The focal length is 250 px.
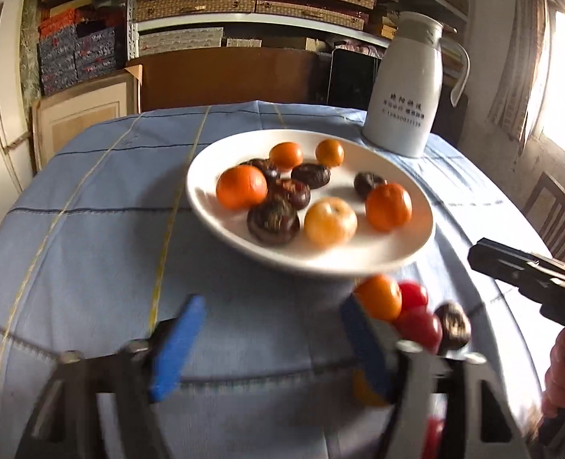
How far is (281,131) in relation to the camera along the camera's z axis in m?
0.328

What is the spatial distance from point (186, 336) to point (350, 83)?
1.219 meters

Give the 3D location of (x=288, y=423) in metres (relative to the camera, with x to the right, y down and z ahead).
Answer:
(0.005, 0.111, 0.109)

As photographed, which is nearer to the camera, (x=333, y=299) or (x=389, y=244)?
(x=333, y=299)

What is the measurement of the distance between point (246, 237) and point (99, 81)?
3.770ft

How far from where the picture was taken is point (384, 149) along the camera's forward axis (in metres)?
0.430

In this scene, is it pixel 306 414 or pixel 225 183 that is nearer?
pixel 306 414

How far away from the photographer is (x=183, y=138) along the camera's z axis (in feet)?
1.192

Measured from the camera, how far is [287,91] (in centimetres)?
103.4

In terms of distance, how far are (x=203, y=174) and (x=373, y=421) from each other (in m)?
0.254

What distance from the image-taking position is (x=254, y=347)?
14.3 centimetres

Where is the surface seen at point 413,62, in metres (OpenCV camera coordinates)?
(0.238, -0.301, 0.320)

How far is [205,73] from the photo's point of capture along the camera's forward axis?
2.942 ft

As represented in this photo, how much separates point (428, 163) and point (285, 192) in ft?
1.238

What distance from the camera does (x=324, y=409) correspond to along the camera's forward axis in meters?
0.117

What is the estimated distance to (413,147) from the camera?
0.413m

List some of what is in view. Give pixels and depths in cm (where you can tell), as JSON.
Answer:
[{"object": "dark brown fruit", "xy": [452, 327], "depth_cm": 14.2}, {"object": "white thermos jug", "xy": [406, 88], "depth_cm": 34.8}, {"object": "white plate", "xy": [402, 248], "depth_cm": 20.2}, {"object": "wooden chair", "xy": [554, 212]}, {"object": "tablecloth", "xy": [95, 233], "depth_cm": 19.2}]

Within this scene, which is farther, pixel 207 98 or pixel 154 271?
pixel 207 98
